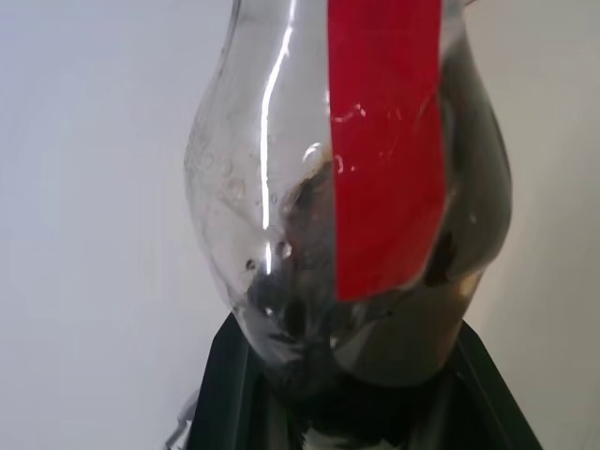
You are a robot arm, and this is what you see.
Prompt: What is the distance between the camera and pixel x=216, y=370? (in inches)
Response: Close to 2.4 in.

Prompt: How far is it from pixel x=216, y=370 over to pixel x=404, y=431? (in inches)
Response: Estimated: 1.4 in.

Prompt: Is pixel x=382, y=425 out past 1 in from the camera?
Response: yes

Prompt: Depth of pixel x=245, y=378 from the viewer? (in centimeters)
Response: The depth is 6.1 cm.

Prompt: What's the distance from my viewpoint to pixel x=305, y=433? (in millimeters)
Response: Somewhere near 68 mm.

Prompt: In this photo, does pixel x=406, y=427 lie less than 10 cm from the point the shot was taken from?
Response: yes

